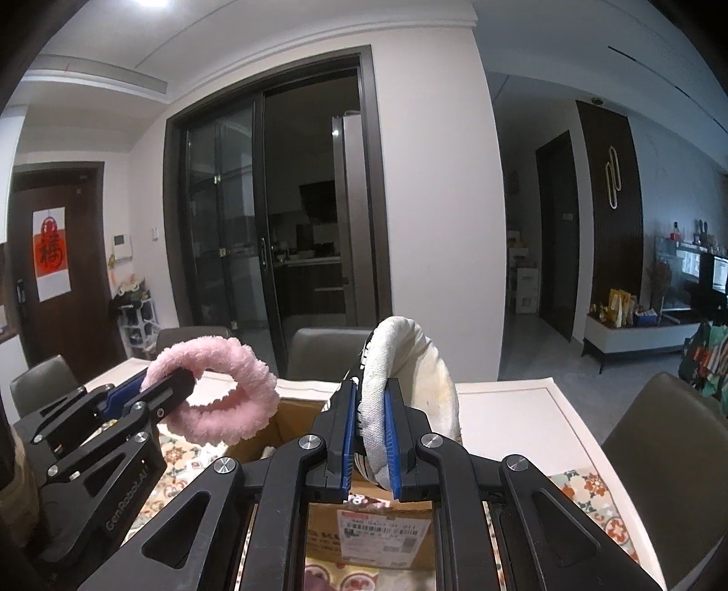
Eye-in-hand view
Estimate the distance from the camera to the spot at (474, 308).
1. 5.28 meters
2. 2.66 meters
3. 1.34 meters
4. 0.67 meters
-> 3. 1.34 meters
What's the difference between how far the spot at (516, 224) is and how far the spot at (580, 394) is from the camera?
1. 6.89 meters
2. 3.46 meters
3. 1.73 meters
-> 3. 1.73 meters
How far is the spot at (538, 303) away from the spot at (371, 380)?
1. 2.00 meters
2. 6.54 meters
3. 1.10 meters
4. 3.61 meters
-> 4. 3.61 meters
Which one is closer up, the spot at (538, 303) or the spot at (547, 198)?
1. the spot at (538, 303)
2. the spot at (547, 198)
-> 2. the spot at (547, 198)
Can you tell me which is farther away, the spot at (371, 380) or the spot at (140, 332)?
1. the spot at (371, 380)
2. the spot at (140, 332)
-> 2. the spot at (140, 332)
